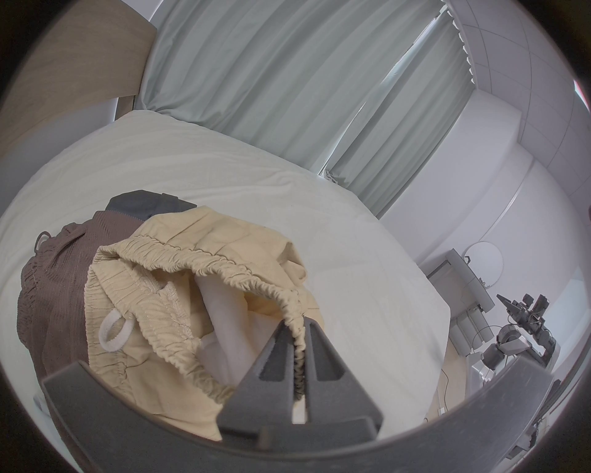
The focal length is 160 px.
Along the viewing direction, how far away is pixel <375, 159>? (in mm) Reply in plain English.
Roughly 1456mm from the viewpoint.
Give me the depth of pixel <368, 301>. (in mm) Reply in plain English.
I'd say 390mm.
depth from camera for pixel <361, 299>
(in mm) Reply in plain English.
It's about 381mm away.
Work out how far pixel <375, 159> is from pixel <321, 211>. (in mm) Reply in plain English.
Just about 1282mm.
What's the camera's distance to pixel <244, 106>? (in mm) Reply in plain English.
790mm, roughly.
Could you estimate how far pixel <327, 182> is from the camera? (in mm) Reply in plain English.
Maybe 1295mm.
